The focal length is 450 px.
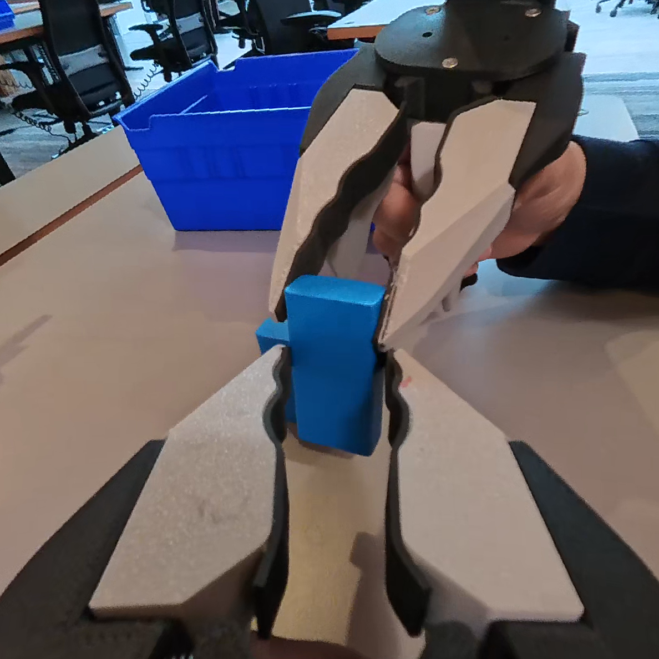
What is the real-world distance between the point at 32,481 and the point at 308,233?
0.210 meters

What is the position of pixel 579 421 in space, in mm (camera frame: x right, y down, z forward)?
(133, 50, 228)

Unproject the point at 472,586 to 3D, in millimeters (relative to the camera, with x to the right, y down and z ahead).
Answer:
(21, 38, 61)

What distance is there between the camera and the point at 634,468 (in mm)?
203

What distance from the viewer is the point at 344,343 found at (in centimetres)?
13.7

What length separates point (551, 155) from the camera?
152mm

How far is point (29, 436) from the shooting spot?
263 millimetres

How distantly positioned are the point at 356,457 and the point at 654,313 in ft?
0.726

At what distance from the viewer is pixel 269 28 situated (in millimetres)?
2087

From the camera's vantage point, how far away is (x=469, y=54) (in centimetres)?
18.0

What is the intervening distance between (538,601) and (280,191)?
0.391m

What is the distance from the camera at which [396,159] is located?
18.0 cm

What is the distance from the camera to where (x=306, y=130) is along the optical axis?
0.181 metres

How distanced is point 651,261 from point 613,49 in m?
5.028

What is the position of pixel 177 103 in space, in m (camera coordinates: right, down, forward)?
(-0.151, -0.221, 0.489)

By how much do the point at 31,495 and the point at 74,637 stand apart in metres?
0.218

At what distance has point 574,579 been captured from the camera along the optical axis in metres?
0.061
